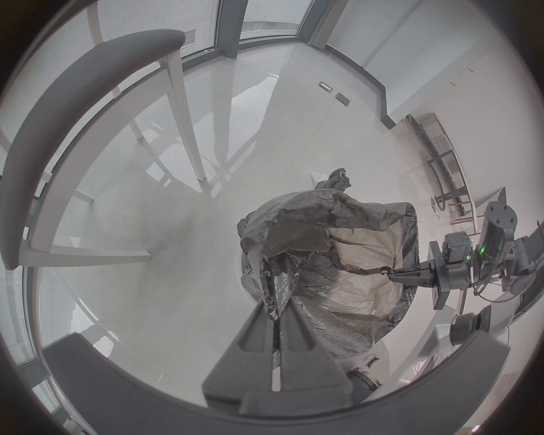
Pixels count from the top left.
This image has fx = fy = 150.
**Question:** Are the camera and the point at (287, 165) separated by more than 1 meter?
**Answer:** No

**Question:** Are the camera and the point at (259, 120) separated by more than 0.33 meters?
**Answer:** Yes

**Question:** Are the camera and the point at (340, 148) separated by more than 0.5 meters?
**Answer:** Yes

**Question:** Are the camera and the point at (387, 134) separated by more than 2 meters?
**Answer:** No

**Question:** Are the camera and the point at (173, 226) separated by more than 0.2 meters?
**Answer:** Yes

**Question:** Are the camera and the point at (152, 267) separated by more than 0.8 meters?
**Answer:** No

